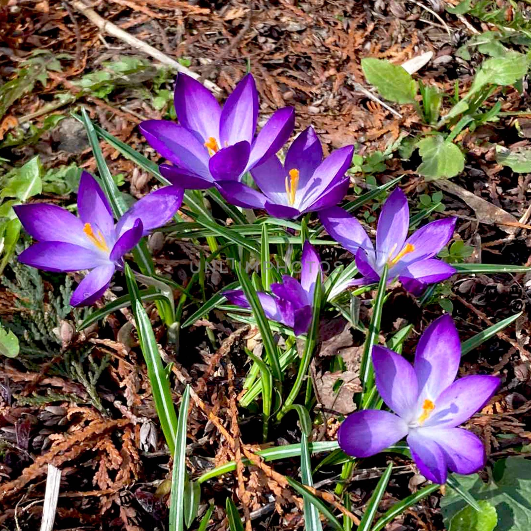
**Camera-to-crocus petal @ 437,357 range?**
39.5 cm

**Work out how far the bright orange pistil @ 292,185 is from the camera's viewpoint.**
42.0 cm

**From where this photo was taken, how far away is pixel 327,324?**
40.7 cm

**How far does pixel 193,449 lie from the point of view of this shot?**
44.9 cm

